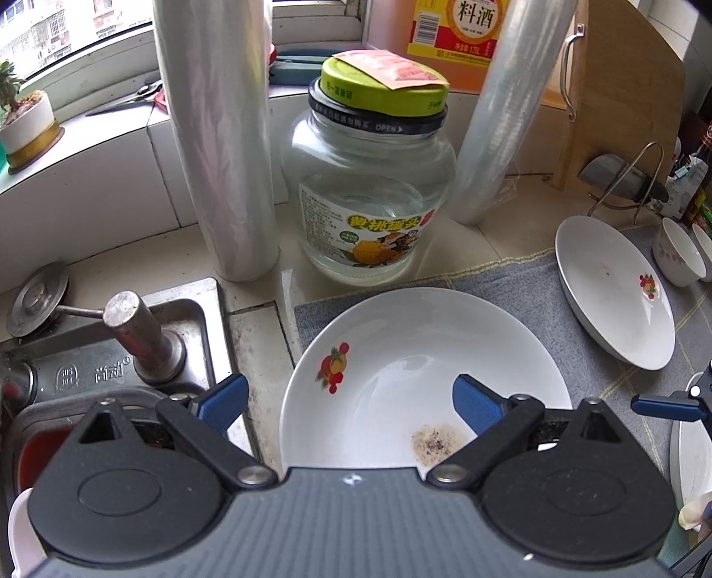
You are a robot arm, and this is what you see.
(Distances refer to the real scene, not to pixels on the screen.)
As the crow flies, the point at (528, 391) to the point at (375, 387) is 11 centimetres.
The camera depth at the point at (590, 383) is 21 centimetres.
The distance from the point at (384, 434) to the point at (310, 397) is 5 centimetres.
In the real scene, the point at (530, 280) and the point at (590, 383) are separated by 11 centimetres, point to point.
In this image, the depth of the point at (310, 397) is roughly 18 centimetres.
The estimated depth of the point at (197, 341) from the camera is 22 centimetres.
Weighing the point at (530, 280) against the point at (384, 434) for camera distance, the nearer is the point at (384, 434).
